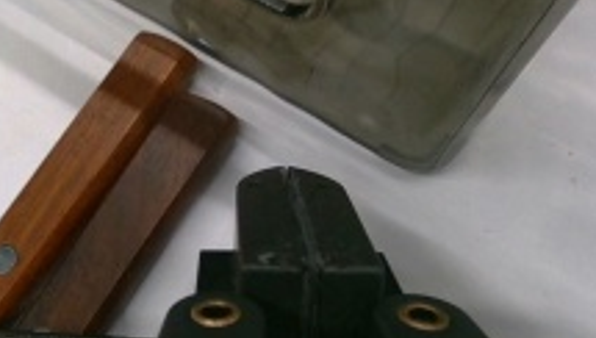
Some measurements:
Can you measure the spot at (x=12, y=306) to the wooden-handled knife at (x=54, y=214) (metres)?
approximately 0.019 m
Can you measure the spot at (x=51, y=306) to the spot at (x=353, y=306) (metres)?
approximately 0.065 m
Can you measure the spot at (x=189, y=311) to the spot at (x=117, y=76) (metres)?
approximately 0.078 m
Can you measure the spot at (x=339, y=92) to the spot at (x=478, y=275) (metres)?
approximately 0.048 m
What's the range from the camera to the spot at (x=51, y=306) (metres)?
approximately 0.110 m
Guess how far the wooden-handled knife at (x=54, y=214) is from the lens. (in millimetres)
approximately 116 mm
